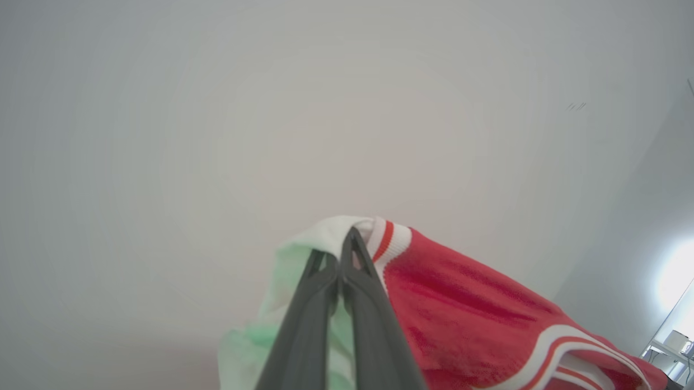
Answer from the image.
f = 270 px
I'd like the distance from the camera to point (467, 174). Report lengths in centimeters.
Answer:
37.4 centimeters
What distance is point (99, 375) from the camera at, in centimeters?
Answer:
26.3 centimeters
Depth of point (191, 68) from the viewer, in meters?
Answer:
0.236 meters
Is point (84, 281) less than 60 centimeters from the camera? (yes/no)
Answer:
yes
